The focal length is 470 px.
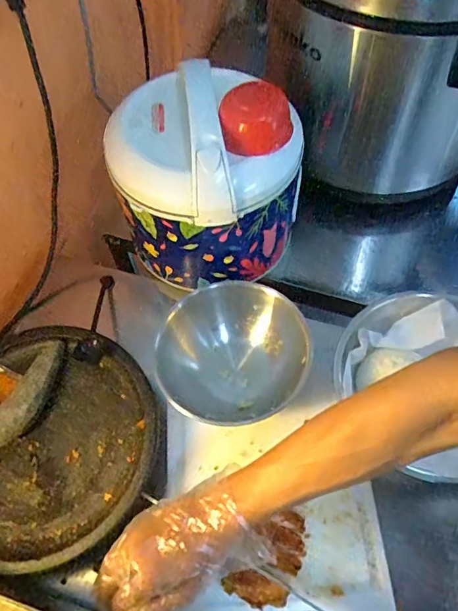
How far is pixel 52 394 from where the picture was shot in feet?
2.044

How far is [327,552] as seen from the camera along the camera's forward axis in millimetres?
536

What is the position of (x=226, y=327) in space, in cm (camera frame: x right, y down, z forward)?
(-0.4, 3.0, 63.8)

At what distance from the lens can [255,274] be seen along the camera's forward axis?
69.9 centimetres

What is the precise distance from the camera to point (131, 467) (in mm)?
571

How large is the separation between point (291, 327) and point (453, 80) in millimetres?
405

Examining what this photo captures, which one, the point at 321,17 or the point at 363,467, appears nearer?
the point at 363,467

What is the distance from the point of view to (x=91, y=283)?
785 millimetres

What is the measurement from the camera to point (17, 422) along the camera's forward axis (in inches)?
22.65

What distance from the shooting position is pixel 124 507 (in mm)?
551

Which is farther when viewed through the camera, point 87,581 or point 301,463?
point 87,581

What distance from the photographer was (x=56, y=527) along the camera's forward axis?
0.545m

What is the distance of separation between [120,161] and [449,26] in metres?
0.408

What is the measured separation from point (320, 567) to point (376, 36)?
0.628 metres

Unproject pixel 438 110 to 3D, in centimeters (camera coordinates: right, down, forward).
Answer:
(32.3, -29.9, 72.2)

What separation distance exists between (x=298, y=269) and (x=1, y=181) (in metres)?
0.465

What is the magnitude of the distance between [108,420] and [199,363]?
0.137 metres

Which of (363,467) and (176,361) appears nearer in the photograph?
(363,467)

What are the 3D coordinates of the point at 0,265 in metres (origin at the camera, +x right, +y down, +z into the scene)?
(-0.340, -0.059, 0.700)

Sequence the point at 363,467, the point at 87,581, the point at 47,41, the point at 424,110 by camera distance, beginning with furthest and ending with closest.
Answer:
the point at 424,110 → the point at 47,41 → the point at 87,581 → the point at 363,467

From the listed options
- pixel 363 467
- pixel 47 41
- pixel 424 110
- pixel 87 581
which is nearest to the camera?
pixel 363 467

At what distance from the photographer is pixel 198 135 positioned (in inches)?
21.28

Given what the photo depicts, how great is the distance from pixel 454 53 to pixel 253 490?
0.566m
